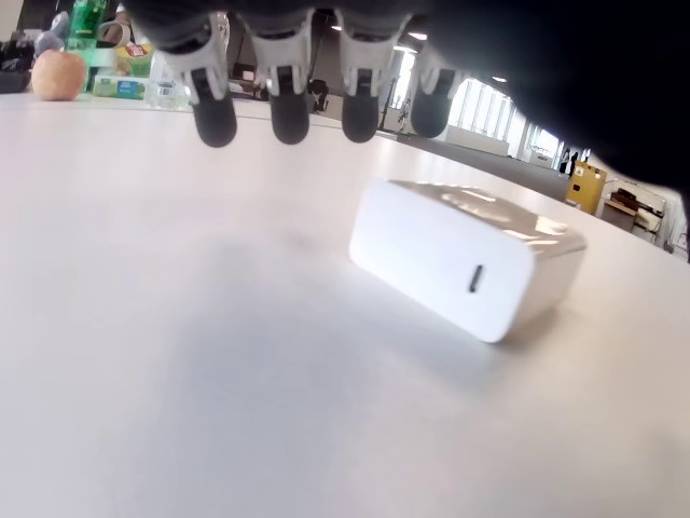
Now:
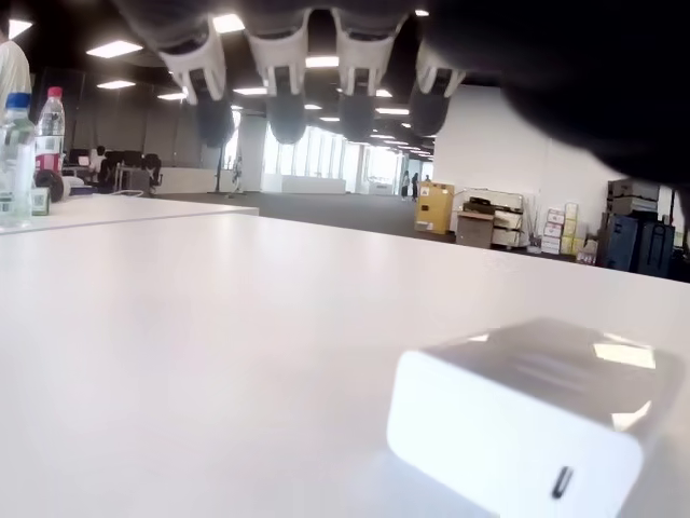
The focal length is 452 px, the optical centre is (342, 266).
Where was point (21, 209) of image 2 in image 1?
[179, 96]
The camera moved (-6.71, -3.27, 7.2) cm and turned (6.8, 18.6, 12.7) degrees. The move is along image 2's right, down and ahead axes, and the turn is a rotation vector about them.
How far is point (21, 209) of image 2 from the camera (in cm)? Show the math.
In image 1: (179, 96)
Lens distortion: too large to triangulate
Depth ≈ 34.3 cm
